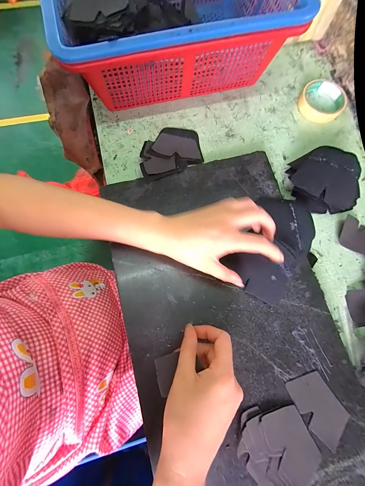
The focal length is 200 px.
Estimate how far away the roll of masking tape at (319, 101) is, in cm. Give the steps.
Edges: (297, 101), (347, 101)
Actual span ≈ 10.1 cm
Span in pixels = 347 - 297 = 50 px
Depth = focal length · actual span / span in pixels = 200 · 10.1 / 50 = 40.4 cm
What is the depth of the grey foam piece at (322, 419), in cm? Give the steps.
Edges: (285, 383), (336, 450)
Actual span ≈ 11.4 cm
Span in pixels = √((336 - 285)² + (450 - 383)²) = 84 px
Depth = focal length · actual span / span in pixels = 200 · 11.4 / 84 = 27.1 cm
